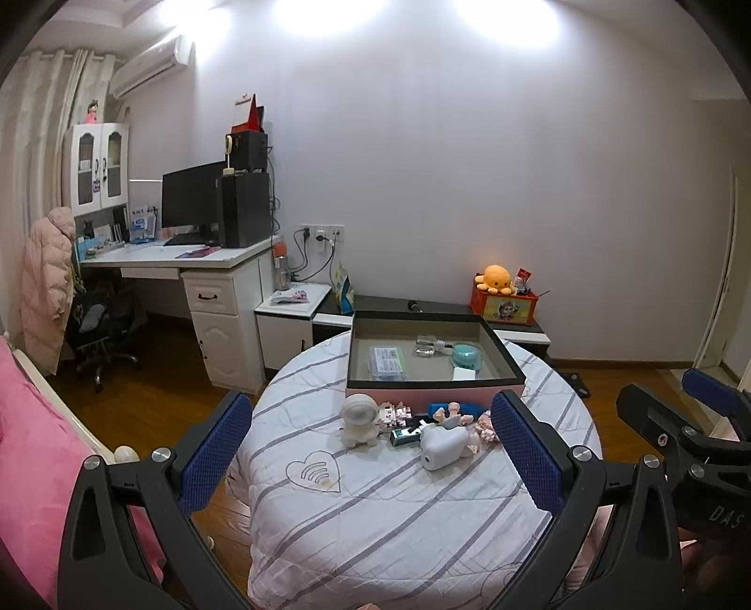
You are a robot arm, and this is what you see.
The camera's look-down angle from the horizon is 24 deg.
